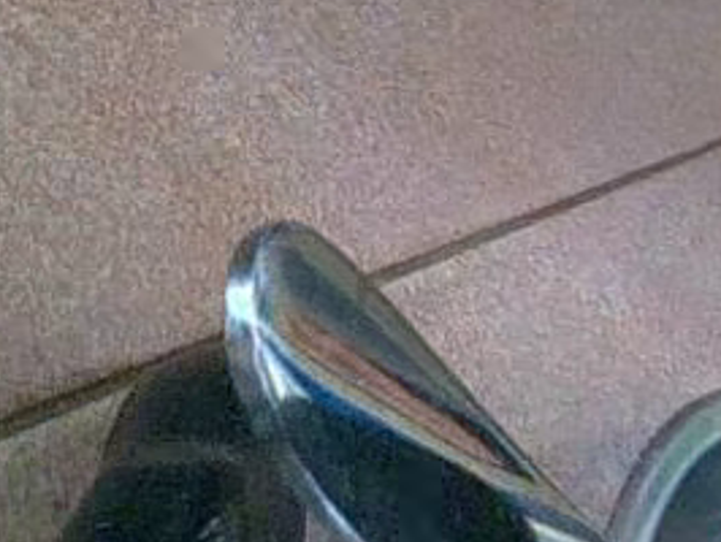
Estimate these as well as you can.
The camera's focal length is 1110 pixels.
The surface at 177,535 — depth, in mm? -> 72 millimeters.
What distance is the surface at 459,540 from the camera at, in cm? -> 8.0 centimeters.
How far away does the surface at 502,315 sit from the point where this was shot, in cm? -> 15.4 centimeters.
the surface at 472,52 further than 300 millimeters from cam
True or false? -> False.
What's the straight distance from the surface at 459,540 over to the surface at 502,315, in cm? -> 7.7 centimeters.
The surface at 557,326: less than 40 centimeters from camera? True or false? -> True.
